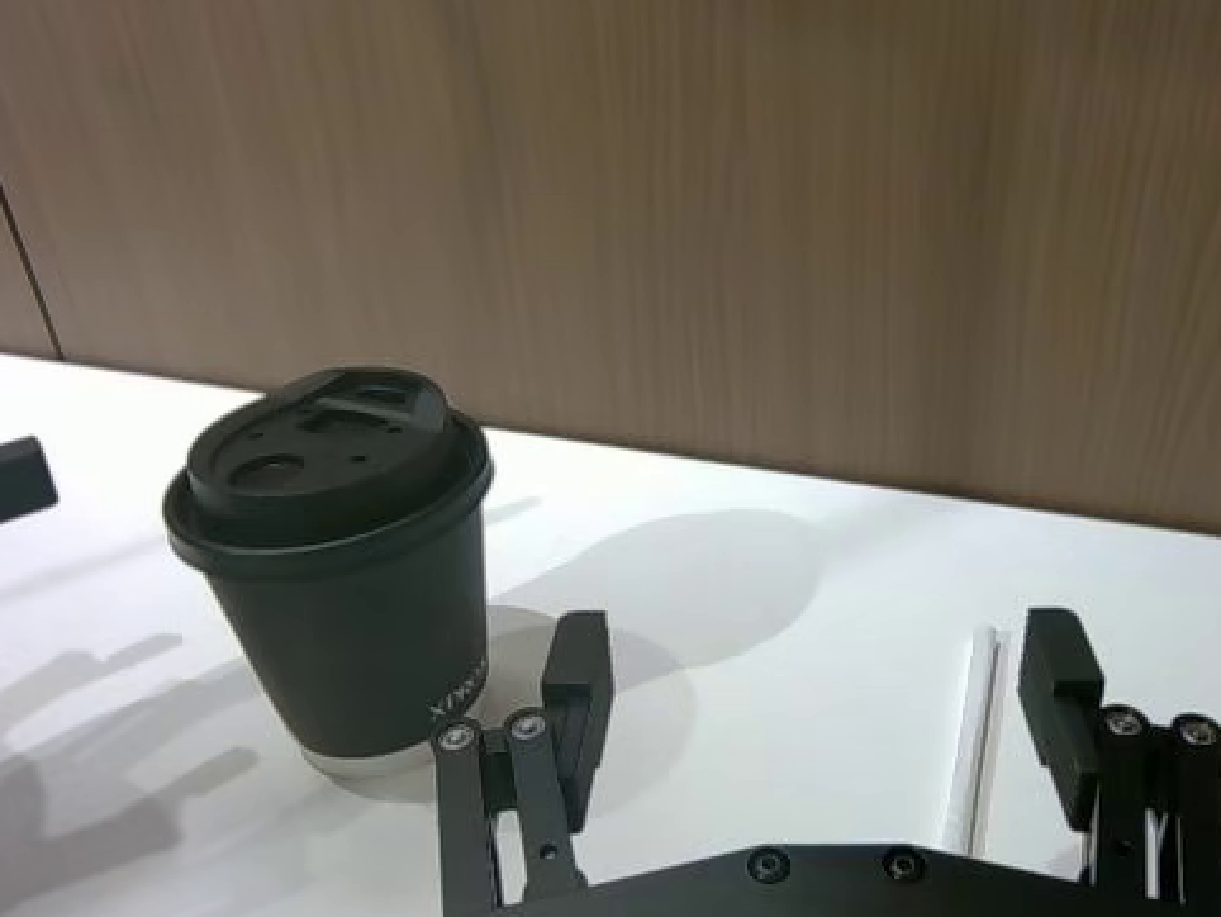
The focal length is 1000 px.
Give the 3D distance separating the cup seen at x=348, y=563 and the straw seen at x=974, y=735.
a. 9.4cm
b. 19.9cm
b
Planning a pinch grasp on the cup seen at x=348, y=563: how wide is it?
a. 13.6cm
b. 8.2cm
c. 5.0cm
b
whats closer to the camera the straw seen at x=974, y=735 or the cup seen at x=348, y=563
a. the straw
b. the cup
b
